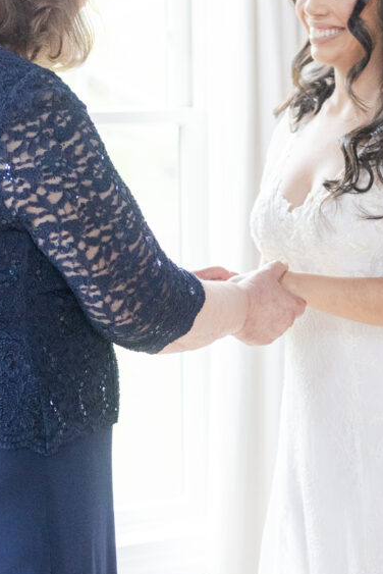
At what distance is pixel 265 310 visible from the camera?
1.89m

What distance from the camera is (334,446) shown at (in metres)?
2.06

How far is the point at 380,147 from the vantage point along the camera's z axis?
6.34 ft

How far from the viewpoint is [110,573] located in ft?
5.57

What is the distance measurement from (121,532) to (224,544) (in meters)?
0.34

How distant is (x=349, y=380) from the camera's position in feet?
6.71

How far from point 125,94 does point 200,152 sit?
27 cm

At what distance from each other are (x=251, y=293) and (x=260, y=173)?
1098 millimetres

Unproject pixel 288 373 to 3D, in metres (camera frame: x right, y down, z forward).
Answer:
(0.20, 0.17, 2.19)

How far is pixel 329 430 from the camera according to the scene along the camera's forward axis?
207 centimetres

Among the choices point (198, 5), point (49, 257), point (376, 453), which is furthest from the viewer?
point (198, 5)

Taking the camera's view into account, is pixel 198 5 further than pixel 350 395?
Yes

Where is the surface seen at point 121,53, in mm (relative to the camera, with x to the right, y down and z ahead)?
(-198, -661, 3051)

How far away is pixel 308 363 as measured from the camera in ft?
6.92

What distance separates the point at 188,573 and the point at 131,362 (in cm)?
63

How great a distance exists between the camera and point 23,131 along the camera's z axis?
136cm

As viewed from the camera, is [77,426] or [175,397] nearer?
[77,426]

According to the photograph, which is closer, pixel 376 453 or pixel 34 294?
pixel 34 294

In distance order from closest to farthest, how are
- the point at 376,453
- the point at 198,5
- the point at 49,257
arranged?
the point at 49,257 → the point at 376,453 → the point at 198,5

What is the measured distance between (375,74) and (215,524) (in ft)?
4.78

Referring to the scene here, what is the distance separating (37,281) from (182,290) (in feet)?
0.74

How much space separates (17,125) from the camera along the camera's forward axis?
1355mm

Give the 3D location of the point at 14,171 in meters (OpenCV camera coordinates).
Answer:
(-0.22, -0.15, 1.36)
